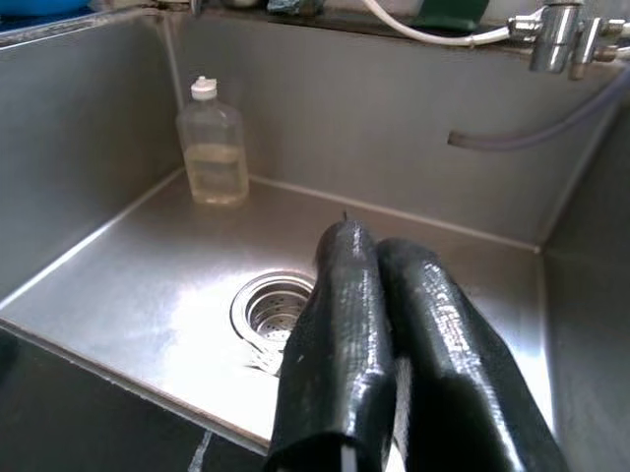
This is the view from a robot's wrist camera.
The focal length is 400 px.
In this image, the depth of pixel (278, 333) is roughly 42 centimetres.
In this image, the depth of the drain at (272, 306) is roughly 44 centimetres.
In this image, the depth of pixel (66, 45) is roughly 39 centimetres.
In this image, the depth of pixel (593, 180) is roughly 38 centimetres.
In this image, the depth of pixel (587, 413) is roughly 28 centimetres.
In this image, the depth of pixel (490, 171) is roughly 46 centimetres.
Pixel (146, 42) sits 49 centimetres from the camera.
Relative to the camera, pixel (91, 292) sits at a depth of 42 centimetres.
